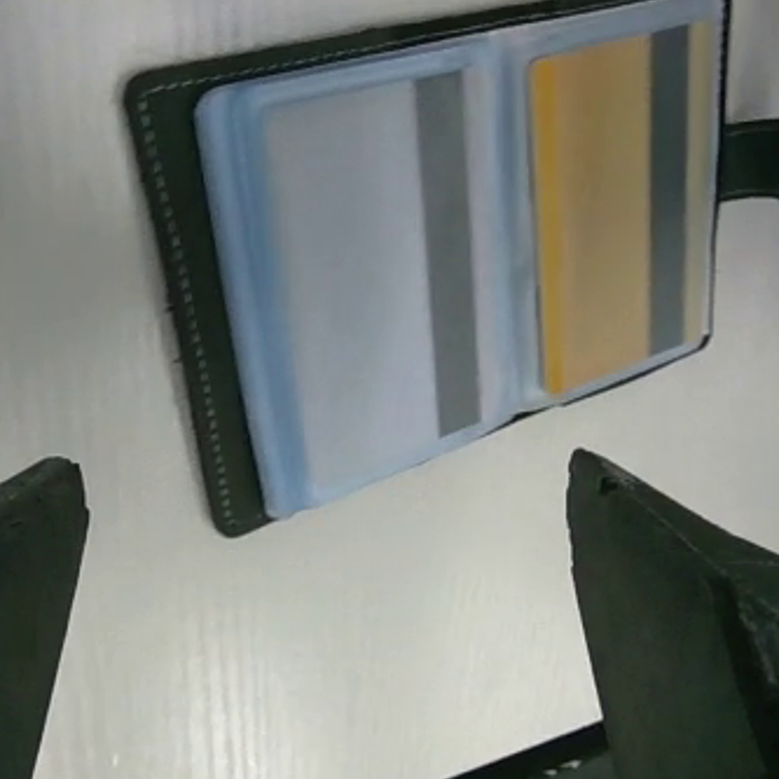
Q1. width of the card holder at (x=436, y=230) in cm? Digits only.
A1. 9.9

